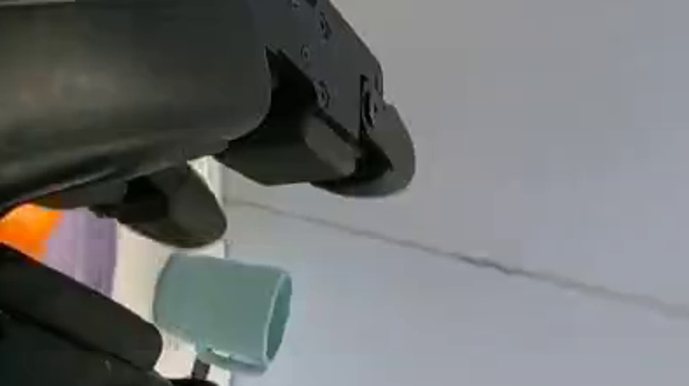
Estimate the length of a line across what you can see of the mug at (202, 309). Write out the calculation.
Actual span ~ 10.5 cm
Endpoints: (155, 302), (286, 323)
Span in the image = sqrt((286 - 155)**2 + (323 - 302)**2) = 133 px
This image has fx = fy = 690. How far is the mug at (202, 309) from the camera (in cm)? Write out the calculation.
Distance = focal length * actual span / span in the image = 690 * 10.5 / 133 = 54.5 cm
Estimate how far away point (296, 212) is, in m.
0.61
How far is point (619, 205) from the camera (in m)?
0.48
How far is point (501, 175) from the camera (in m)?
0.51
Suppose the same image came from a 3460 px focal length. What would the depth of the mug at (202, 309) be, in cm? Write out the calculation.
Distance = focal length * actual span / span in the image = 3460 * 10.5 / 133 = 273.2 cm
